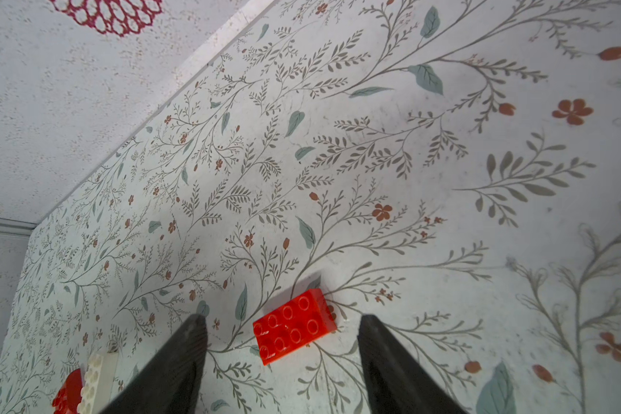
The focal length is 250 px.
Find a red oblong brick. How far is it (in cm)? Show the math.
Pixel: (294, 331)
Endpoints: (257, 343), (328, 307)
Span in the image = sqrt((328 - 257)**2 + (343 - 307)**2) = 80 px
Actual span ~ 6.6 cm
Distance = focal length * actual span / span in the image = 250 * 6.6 / 80 = 20.6 cm
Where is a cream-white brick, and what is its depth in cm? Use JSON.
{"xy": [96, 381], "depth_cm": 31.5}
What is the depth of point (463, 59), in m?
0.20
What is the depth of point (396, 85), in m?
0.22
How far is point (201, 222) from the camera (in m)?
0.32
